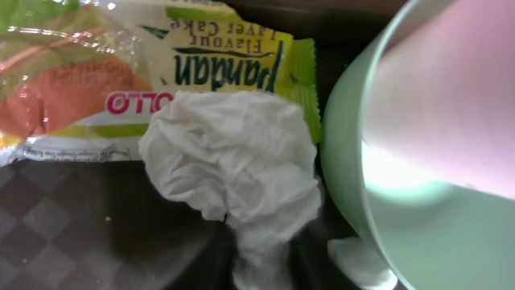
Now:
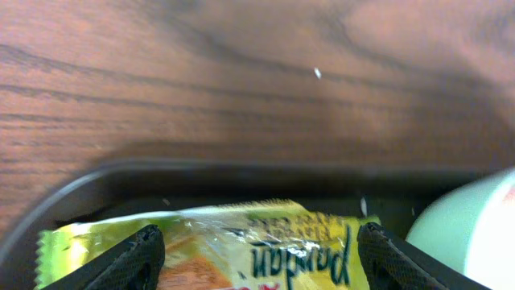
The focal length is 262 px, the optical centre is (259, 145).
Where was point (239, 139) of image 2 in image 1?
out of view
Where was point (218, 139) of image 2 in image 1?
out of view
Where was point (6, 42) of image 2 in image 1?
out of view
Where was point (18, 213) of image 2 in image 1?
out of view
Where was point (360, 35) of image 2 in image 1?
out of view
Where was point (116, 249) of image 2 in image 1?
on the gripper
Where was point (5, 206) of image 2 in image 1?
out of view
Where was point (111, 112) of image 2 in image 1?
out of view
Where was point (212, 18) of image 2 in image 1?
out of view
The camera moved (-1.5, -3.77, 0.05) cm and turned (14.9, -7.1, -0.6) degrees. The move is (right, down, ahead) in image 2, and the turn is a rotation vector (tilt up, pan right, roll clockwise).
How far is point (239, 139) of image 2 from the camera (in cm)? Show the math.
Match in image 1: out of view, so can't triangulate
Depth ≈ 12.4 cm
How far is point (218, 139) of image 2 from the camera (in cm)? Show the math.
Match in image 1: out of view, so can't triangulate
Depth ≈ 12.3 cm
